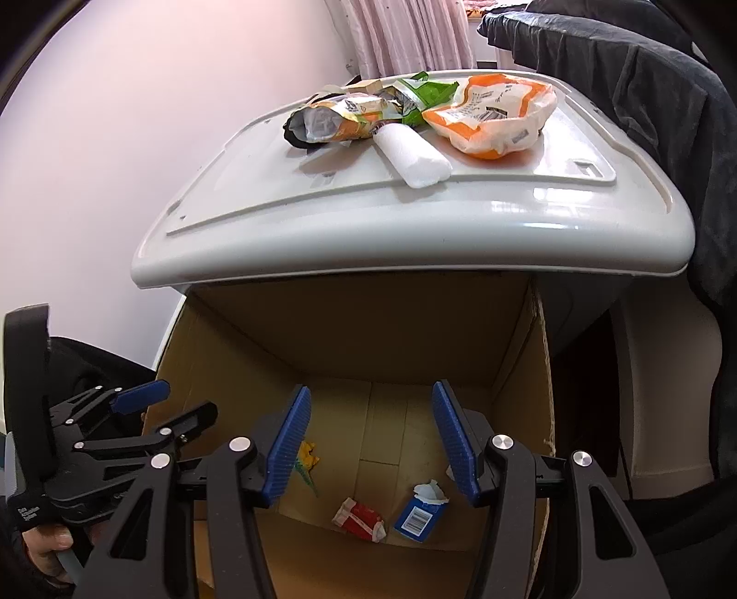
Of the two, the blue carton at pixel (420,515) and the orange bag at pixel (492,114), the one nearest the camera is the orange bag.
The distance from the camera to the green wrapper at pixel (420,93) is 22.0 centimetres.
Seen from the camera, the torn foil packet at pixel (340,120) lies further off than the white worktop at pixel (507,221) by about 4.1 centimetres.
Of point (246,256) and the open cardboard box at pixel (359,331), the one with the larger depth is the open cardboard box at pixel (359,331).
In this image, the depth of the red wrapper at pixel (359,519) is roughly 35.3 centimetres.
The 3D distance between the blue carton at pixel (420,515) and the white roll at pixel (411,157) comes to 40.8 centimetres.
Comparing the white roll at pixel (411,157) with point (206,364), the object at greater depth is point (206,364).
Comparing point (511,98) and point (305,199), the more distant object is point (305,199).
